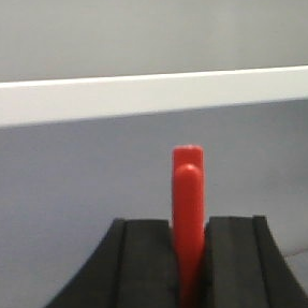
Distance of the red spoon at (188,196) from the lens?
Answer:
4.1 inches
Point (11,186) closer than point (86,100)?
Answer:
no
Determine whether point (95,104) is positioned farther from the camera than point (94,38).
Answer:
no
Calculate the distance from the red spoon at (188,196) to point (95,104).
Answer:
5.5 inches
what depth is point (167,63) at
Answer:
25.8 inches
